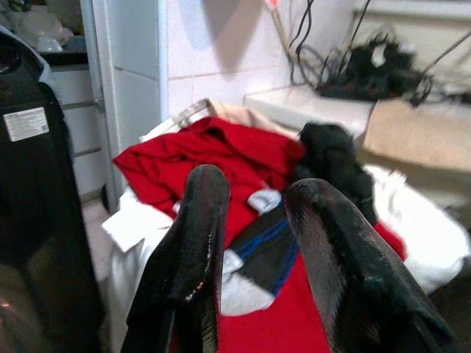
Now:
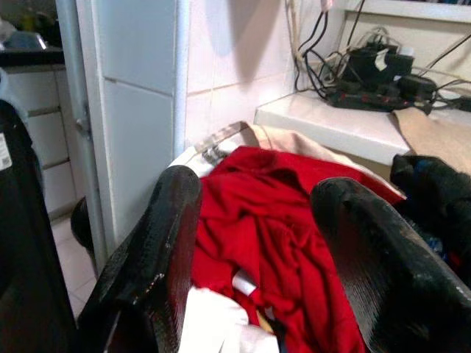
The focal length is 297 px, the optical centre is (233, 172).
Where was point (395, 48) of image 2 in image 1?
[397, 45]
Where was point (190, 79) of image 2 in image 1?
[171, 67]
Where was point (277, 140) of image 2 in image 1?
[233, 113]
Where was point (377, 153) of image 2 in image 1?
hidden
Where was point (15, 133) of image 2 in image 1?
[51, 108]
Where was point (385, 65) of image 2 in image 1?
[383, 61]
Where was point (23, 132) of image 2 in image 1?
[58, 108]
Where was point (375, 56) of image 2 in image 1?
[372, 52]
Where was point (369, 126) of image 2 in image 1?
[343, 113]
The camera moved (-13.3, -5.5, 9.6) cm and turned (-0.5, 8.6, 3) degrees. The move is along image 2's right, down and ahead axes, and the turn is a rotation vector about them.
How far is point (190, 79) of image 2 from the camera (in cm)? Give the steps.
Match in image 1: (171, 67)
Lens distortion: small
Corrected for the turn = (171, 67) rotated by (0.5, -8.6, -3) degrees = (116, 64)
Parallax in x = 116 - 190 = -74 px
Pixels from centre = 116 - 233 = -117 px
Depth = (focal length * move right - pixels from centre * move ahead) / parallax = (297 * (-13.3) - (-117) * 9.6) / (-74) = (-3950.1 - (-1123.2)) / (-74) = -2826.9 / (-74) = 38.2 cm
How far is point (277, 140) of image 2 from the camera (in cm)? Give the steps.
Match in image 1: (233, 113)
Lens distortion: small
Corrected for the turn = (233, 113) rotated by (0.5, -8.6, -3) degrees = (185, 111)
Parallax in x = 185 - 277 = -92 px
Pixels from centre = 185 - 233 = -48 px
Depth = (focal length * move right - pixels from centre * move ahead) / parallax = (297 * (-13.3) - (-48) * 9.6) / (-92) = (-3950.1 - (-460.8)) / (-92) = -3489.3 / (-92) = 37.9 cm
